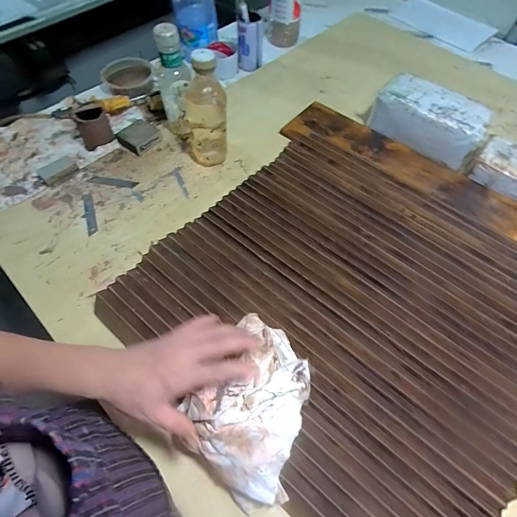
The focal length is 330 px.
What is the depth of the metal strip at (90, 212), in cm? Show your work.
Edge pixels: (86, 194), (92, 235)
Physical size ≈ 7.6 cm
Size in pixels = sqrt((92 - 86)^2 + (235 - 194)^2) = 41 px
Distance from the camera = focal length * physical size / size in pixels = 330 * 7.6 / 41 = 61.2 cm
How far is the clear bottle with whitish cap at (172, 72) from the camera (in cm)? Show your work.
Edge pixels: (169, 22), (179, 135)
Physical size ≈ 22.0 cm
Size in pixels = sqrt((179 - 169)^2 + (135 - 22)^2) = 113 px
Distance from the camera = focal length * physical size / size in pixels = 330 * 22.0 / 113 = 64.2 cm
